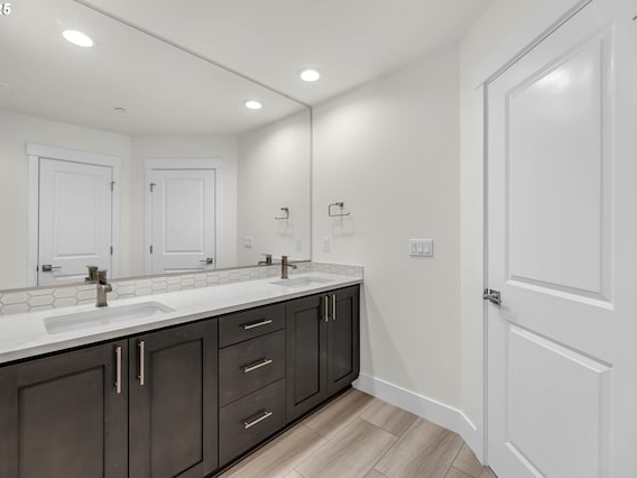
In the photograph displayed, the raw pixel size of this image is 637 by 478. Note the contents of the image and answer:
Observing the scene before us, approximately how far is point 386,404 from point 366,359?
0.34m

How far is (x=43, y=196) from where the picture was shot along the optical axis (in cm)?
142

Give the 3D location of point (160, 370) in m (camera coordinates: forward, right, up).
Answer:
(1.27, -0.68, -0.57)

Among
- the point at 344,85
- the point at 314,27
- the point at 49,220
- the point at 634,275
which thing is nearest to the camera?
the point at 634,275

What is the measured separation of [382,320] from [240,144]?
5.79ft

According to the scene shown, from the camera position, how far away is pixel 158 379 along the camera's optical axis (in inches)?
49.8

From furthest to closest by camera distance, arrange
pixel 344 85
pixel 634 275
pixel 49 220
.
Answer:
pixel 344 85, pixel 49 220, pixel 634 275

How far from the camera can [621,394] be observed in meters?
0.91

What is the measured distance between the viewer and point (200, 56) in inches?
77.5

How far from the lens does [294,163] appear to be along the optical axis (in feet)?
8.89

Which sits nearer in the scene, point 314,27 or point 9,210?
point 9,210

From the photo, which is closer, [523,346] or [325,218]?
[523,346]

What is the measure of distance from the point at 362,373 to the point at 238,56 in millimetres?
2547

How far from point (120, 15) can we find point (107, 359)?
177cm

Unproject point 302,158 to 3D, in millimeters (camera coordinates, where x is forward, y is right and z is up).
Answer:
(2744, -150, 754)

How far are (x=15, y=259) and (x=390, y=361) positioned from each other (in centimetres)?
230

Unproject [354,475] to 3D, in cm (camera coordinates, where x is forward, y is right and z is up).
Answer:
(151, 19, -122)

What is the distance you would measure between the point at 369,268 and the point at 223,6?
1.90 metres

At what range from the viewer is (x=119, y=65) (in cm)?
171

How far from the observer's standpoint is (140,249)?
1.78 metres

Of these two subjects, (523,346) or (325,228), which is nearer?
(523,346)

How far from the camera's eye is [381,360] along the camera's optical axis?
2.27 meters

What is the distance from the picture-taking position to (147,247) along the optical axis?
5.94ft
